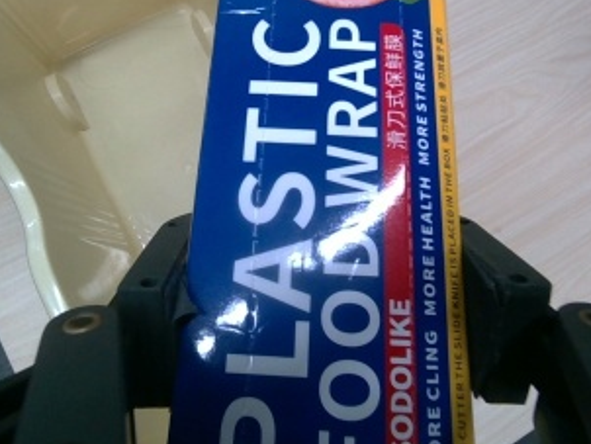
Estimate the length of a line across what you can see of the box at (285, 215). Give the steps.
Physical span ≈ 5.1 cm
Opposite edges: (194, 215), (456, 215)
Span in pixels = 456 - 194 = 262 px
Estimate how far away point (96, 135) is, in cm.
35.9
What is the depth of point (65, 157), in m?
0.298
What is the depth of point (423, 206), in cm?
8.3
